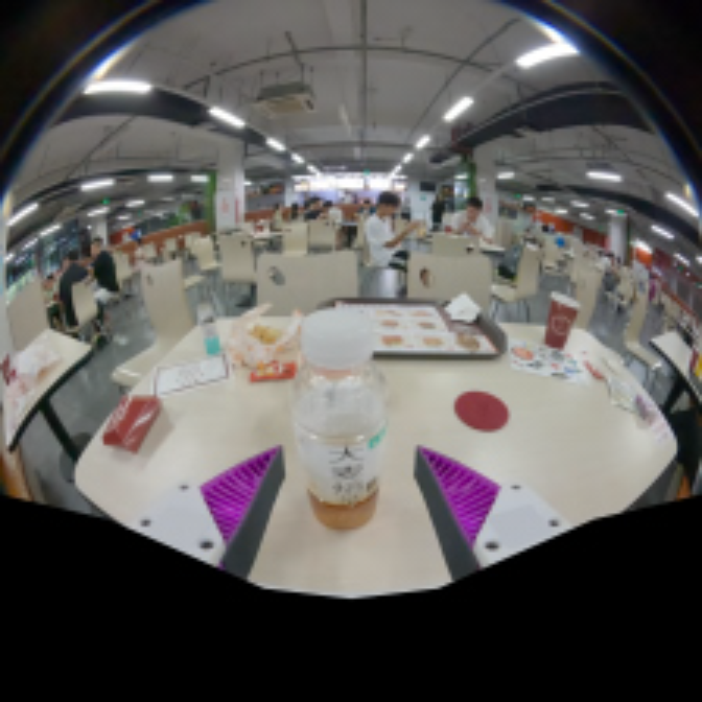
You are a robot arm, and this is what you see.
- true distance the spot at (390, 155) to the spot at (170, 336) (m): 7.91
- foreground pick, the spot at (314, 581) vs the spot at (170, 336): spot at (314, 581)
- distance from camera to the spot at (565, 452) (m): 0.28
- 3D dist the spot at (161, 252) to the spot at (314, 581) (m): 7.54
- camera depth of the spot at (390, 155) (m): 6.41
